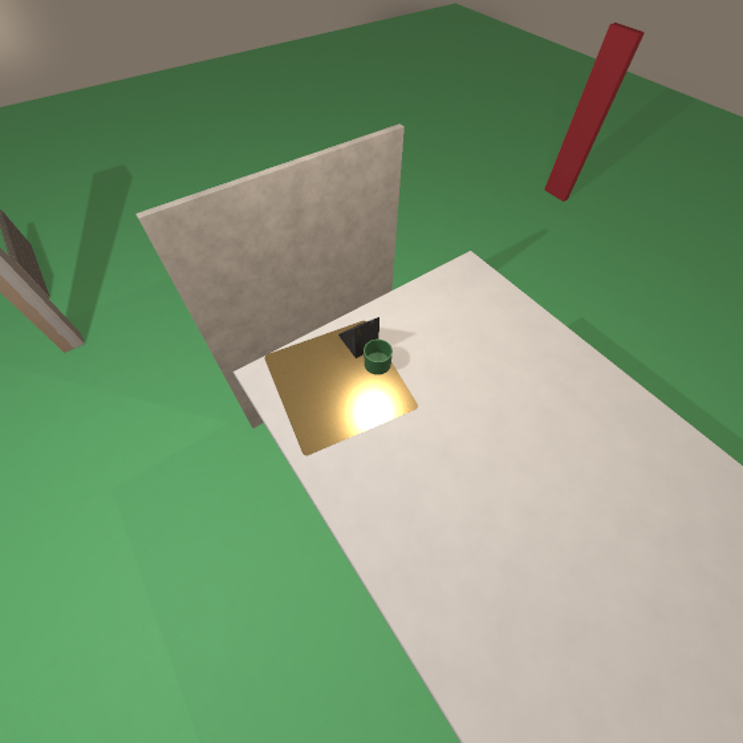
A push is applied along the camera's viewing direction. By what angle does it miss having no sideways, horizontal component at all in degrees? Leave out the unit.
34

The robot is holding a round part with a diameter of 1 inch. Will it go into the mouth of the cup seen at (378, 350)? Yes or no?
Yes

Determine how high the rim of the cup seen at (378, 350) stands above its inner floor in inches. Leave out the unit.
2

